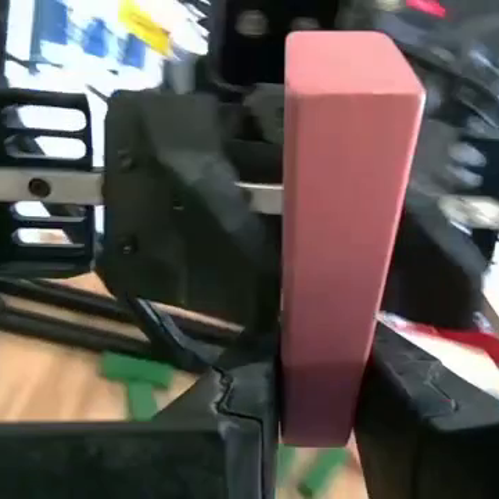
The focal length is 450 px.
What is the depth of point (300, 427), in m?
0.09
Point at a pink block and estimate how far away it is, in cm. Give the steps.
Position in the image: (343, 221)
Edges: (283, 238), (394, 240)
Apparent size = sqrt((394 - 283)^2 + (240 - 238)^2) = 111 px
Physical size: about 1.6 cm
Depth = focal length * physical size / apparent size = 450 * 1.6 / 111 = 6.5 cm
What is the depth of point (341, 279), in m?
0.07
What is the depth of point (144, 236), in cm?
13.2
